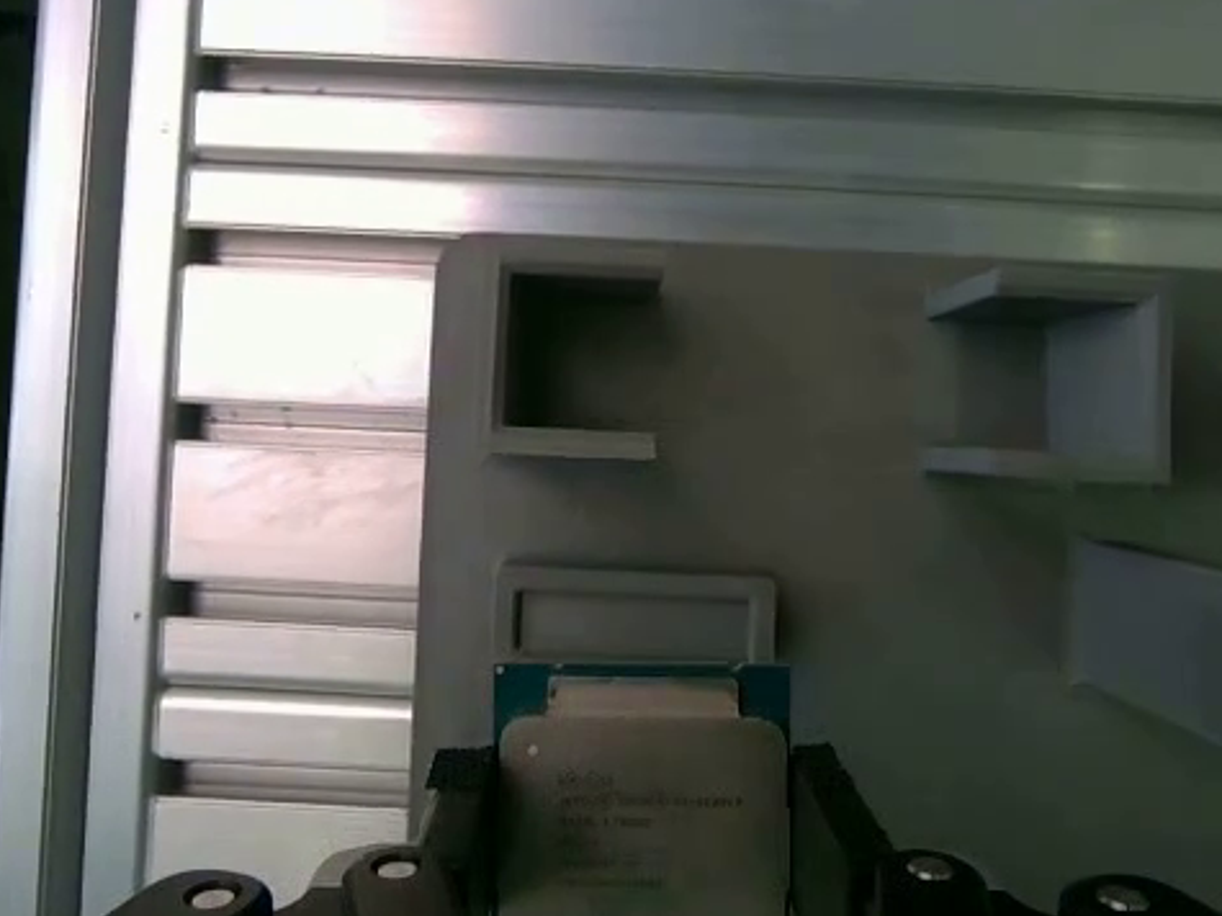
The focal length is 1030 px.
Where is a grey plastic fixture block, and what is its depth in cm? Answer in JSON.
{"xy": [1056, 389], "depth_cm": 21.9}
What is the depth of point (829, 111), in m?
0.234
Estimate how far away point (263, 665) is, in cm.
22.9
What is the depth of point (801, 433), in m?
0.223
